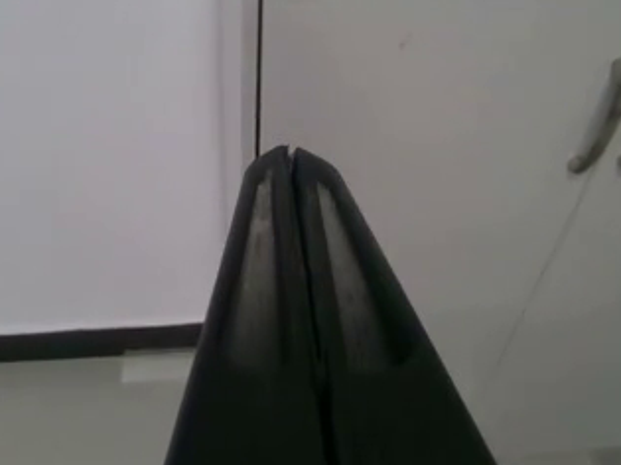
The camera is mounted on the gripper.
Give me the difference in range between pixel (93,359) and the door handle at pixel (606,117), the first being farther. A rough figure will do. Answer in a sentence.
The range offset of pixel (93,359) beyond the door handle at pixel (606,117) is 50 cm.
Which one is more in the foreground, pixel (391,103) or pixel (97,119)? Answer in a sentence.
Of pixel (391,103) and pixel (97,119), the one in front from the camera's view is pixel (391,103).
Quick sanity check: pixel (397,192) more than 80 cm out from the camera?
No
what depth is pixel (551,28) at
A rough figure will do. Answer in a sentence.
From the look of it, pixel (551,28) is 36 cm from the camera.
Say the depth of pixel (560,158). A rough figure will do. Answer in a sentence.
Pixel (560,158) sits 43 cm from the camera.
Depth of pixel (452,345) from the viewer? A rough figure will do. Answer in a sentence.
Pixel (452,345) has a depth from the camera of 58 cm.
